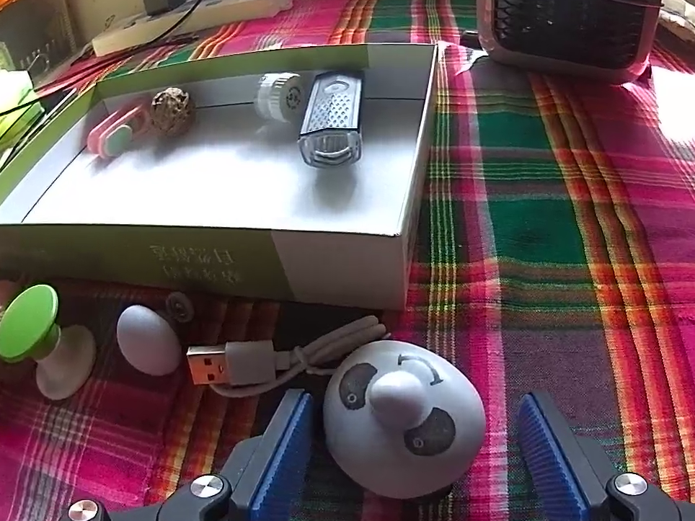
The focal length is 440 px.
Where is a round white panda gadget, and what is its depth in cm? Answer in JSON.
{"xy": [402, 413], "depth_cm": 9.8}
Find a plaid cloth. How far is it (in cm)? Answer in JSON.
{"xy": [639, 254], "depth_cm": 16.1}
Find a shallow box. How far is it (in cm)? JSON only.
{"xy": [222, 207], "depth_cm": 18.2}
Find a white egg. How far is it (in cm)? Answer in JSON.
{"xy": [150, 344], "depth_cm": 11.9}
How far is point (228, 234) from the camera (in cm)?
12.2
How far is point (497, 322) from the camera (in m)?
0.143
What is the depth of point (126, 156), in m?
0.217
